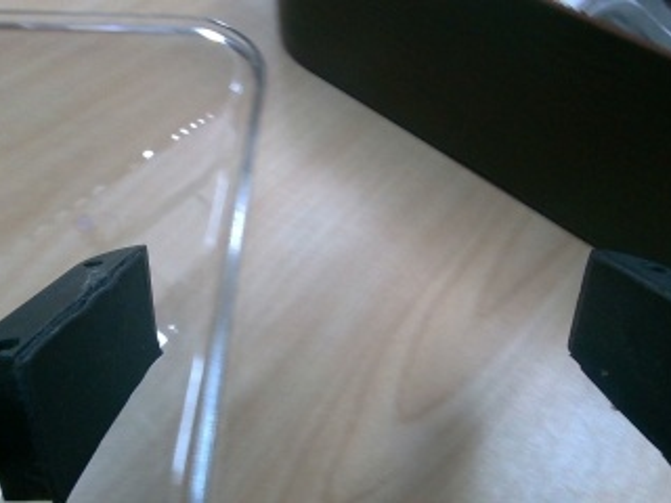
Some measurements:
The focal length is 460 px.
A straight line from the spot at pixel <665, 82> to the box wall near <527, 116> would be 0.03m long.
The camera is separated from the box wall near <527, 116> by 0.13m.
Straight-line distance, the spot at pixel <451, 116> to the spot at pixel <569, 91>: 0.04m.
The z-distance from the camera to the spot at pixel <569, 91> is 0.12m.
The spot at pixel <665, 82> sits 0.10m from the camera.
